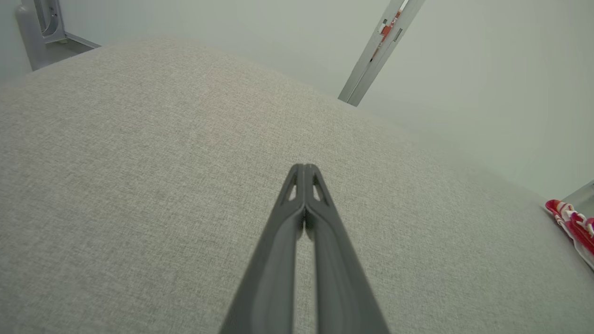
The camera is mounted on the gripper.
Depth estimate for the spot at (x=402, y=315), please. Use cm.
18.6

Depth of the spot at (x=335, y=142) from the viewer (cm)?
30.7

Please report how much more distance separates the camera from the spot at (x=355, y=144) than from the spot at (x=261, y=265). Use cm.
26.4

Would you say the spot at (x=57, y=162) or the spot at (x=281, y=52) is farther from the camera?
spot at (x=281, y=52)

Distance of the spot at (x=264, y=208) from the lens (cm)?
20.2

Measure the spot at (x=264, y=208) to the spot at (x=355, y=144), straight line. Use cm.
17.9

